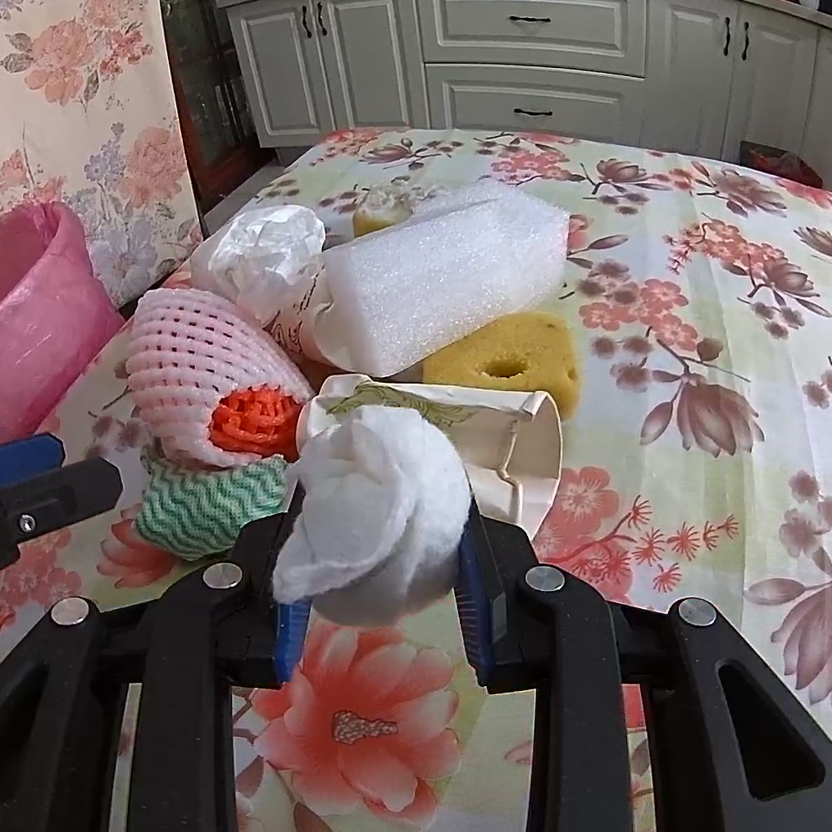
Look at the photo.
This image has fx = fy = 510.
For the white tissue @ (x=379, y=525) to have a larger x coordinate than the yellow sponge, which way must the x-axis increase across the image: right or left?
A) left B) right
A
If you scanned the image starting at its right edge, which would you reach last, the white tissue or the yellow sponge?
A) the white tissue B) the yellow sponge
A
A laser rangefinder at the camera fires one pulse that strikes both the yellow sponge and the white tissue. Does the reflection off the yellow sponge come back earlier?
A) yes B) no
B
